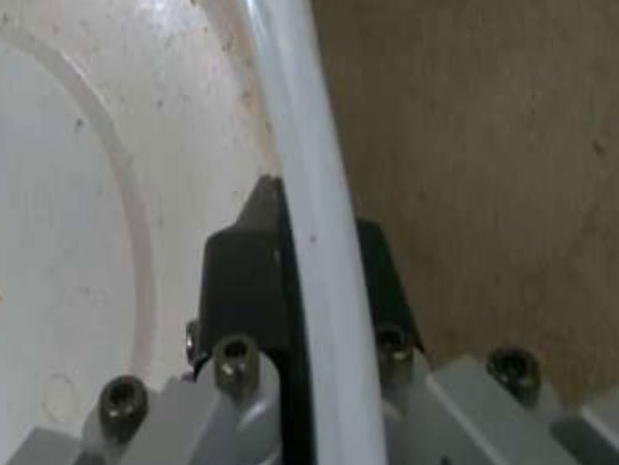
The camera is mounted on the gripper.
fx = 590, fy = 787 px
- How much distance separates the camera from the point at <485, 266>?
- Approximately 73.2 centimetres
- Report the depth value at the point at <28, 0>.
- Approximately 17.5 centimetres
- Estimate the distance between the camera and the point at <340, 64>.
- Approximately 72.3 centimetres
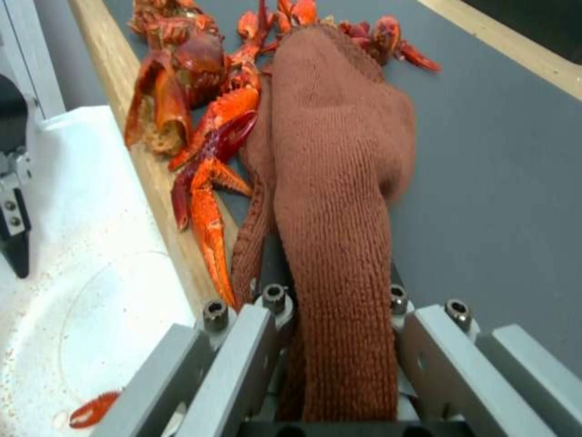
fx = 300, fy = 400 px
- How much distance separates the camera from the point at <521, 376>?
- Approximately 6.4 centimetres
- Report the depth value at the point at <170, 344>.
- Approximately 7.2 centimetres
- Estimate the distance between the camera and the point at <521, 379>.
- Approximately 6.4 centimetres
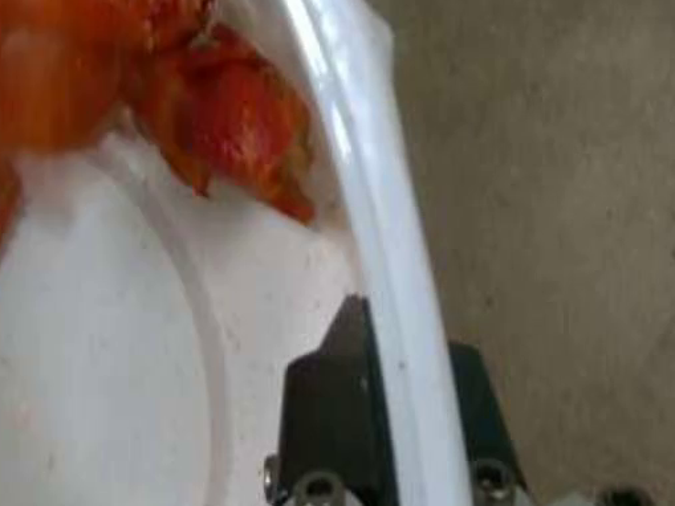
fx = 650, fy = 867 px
- How much distance separates the camera from the point at <627, 292>?
- Approximately 67.5 centimetres
- Report the depth value at the point at <604, 294>.
- Approximately 68.2 centimetres
- Estimate the distance between the camera and the point at <482, 149>.
- Approximately 70.7 centimetres
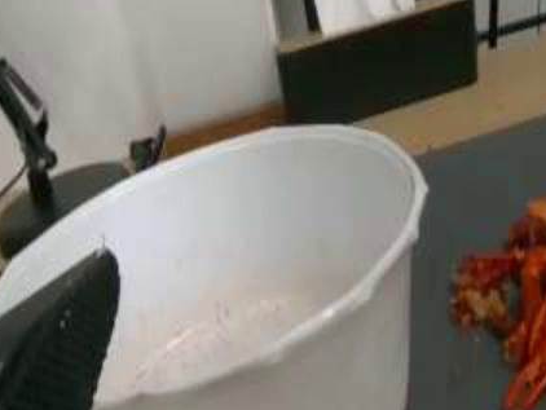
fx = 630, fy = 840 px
- How much distance separates the camera from the point at <38, 252>?
- Approximately 37.9 centimetres
- Report the depth value at the point at <242, 140>.
- Approximately 43.2 centimetres
- Estimate the distance between the camera and the point at <387, 175>.
- Approximately 35.3 centimetres
